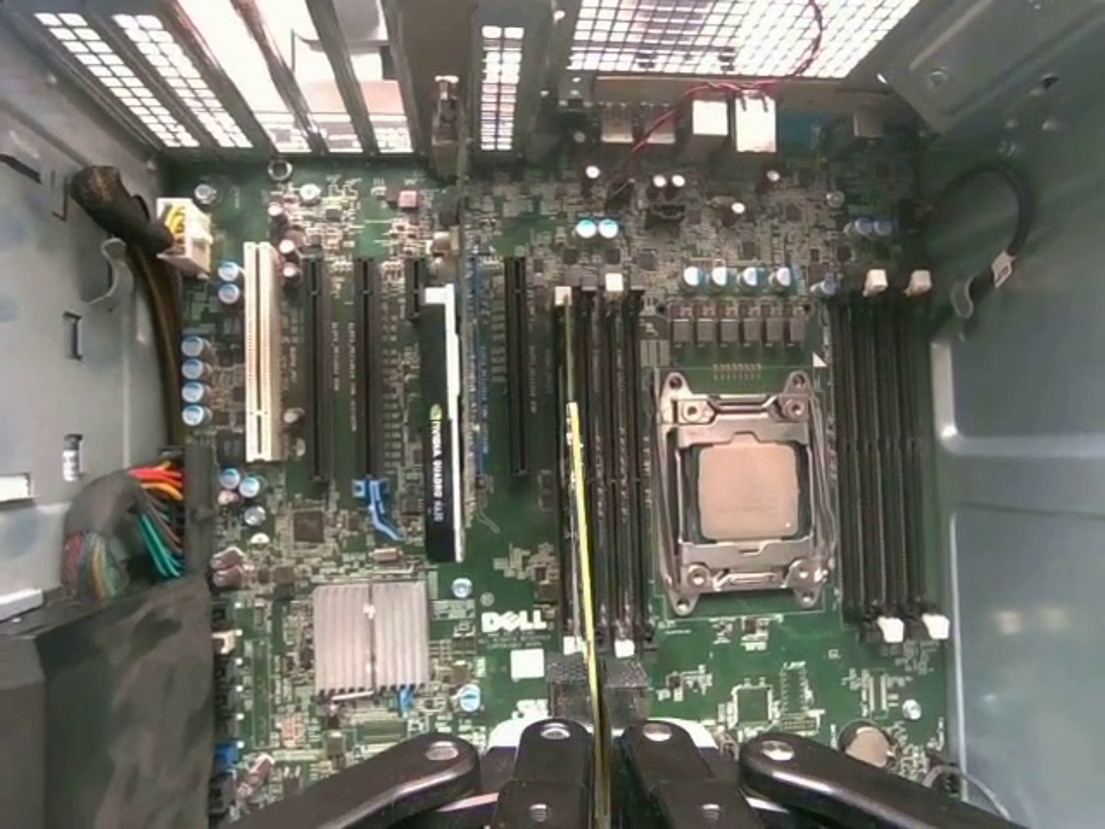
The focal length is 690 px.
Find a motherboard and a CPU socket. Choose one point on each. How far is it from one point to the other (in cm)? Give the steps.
Motherboard: pixel (536, 418), depth ≈ 28.9 cm
CPU socket: pixel (743, 517), depth ≈ 28.9 cm
Offset across the image ≈ 9.7 cm
Depth offset = 28.9 − 28.9 = 0.0 cm
Distance = √(offset across the image² + depth offset²) = √(9.7² + 0.0²) = 9.7 cm
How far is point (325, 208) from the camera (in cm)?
28.4
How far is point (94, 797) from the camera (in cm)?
17.6
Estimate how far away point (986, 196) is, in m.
0.272
